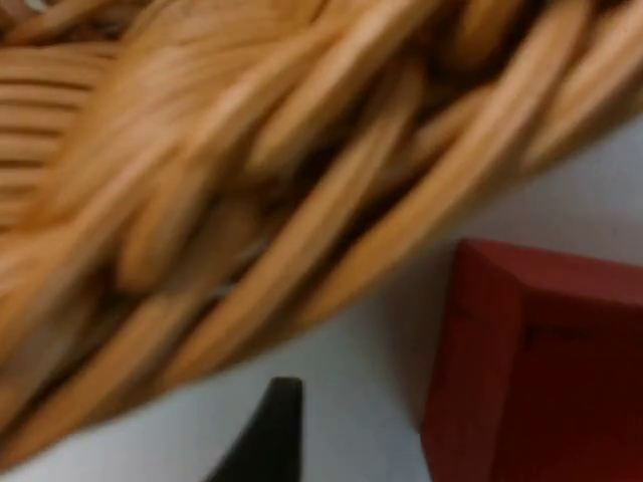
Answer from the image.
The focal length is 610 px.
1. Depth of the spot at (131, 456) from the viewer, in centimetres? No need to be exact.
15 centimetres
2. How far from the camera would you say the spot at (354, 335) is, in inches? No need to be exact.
6 inches
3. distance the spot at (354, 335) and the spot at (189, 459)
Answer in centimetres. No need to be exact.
5 centimetres
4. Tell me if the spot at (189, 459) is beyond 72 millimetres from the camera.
yep
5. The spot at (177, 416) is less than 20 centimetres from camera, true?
yep
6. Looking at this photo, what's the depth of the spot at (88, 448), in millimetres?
146 millimetres
